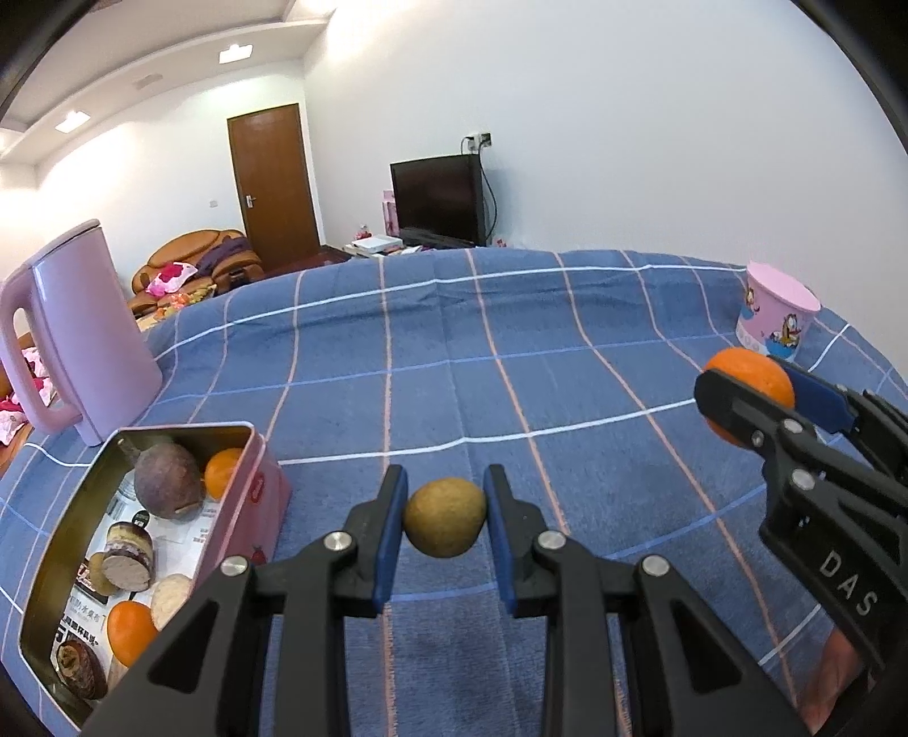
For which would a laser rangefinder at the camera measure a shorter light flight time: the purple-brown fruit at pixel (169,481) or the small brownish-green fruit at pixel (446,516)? the small brownish-green fruit
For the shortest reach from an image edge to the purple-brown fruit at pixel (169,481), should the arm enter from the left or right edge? left
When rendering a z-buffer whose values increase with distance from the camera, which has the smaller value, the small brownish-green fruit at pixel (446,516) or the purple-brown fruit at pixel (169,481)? the small brownish-green fruit
